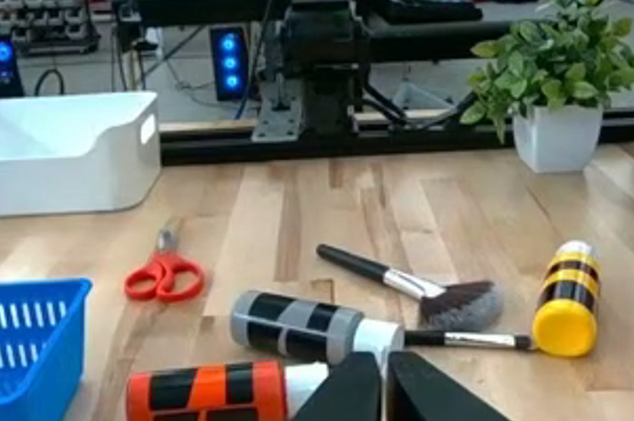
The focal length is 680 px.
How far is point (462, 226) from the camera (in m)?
0.559
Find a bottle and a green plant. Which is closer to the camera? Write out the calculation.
Bottle: at (565, 308), depth ≈ 37.8 cm
Green plant: at (565, 62), depth ≈ 59.8 cm
Compare the depths: 37.8 < 59.8
Answer: bottle
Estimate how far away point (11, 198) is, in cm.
62.2
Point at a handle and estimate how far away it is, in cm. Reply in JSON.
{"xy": [350, 262], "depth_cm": 49.6}
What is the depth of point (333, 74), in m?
0.715
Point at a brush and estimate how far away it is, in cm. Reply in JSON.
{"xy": [458, 306], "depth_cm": 41.7}
